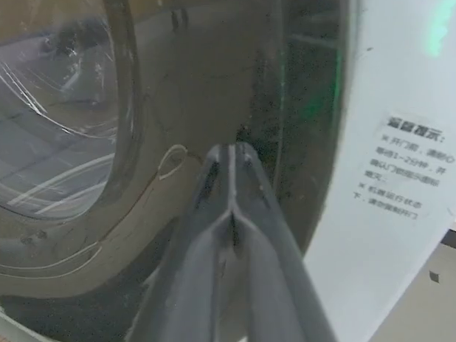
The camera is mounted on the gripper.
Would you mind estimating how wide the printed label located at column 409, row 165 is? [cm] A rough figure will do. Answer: 3
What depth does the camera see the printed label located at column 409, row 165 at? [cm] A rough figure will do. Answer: 17
